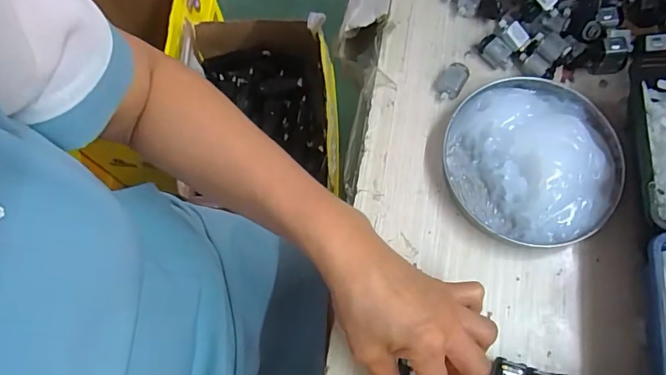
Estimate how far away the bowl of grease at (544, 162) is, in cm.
36.8
